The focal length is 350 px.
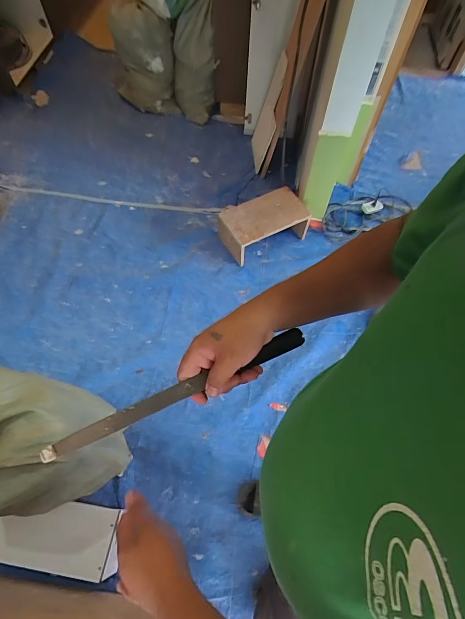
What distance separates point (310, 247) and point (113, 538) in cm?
136.6

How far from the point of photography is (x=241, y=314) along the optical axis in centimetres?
40.8

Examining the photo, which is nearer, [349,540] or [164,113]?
[349,540]

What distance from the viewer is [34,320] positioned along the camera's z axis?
1.525 metres

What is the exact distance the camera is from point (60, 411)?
85.1 centimetres

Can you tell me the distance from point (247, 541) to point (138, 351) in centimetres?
79.6

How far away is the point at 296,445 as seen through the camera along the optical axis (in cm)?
32.7

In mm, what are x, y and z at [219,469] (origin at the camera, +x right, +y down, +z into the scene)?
(-48, 572, 1245)

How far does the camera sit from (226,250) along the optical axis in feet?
5.519

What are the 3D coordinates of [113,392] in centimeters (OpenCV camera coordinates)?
(-46.8, 32.6, 136.9)

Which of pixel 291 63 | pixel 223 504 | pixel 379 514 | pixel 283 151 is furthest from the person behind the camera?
pixel 283 151

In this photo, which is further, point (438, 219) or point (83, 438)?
point (83, 438)

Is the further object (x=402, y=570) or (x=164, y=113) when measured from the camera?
(x=164, y=113)

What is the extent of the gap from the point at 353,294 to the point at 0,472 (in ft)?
2.609

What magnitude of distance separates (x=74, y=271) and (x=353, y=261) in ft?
5.012

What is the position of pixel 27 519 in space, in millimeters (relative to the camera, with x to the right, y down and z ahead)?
(-594, 610, 1009)

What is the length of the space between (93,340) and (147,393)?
1.121 ft

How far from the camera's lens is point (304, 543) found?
0.283m

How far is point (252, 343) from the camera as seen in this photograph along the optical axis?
0.397 meters

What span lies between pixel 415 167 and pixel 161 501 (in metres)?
2.071

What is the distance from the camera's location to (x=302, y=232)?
1705 mm

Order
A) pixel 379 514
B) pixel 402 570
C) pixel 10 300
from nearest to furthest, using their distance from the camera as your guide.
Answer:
pixel 402 570 → pixel 379 514 → pixel 10 300

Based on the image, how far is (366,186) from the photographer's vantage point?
1.811 m
